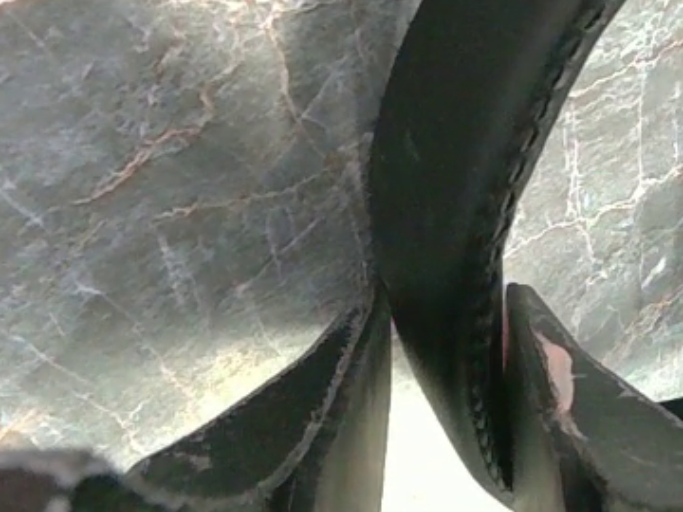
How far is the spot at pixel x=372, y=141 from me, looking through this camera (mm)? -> 129
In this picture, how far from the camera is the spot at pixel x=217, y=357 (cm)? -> 14.2
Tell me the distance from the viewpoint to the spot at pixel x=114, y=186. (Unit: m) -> 0.119
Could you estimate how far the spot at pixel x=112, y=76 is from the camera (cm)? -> 11.2
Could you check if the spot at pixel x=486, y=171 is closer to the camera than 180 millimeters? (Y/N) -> Y
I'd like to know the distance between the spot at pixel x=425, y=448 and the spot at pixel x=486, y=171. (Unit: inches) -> 3.7
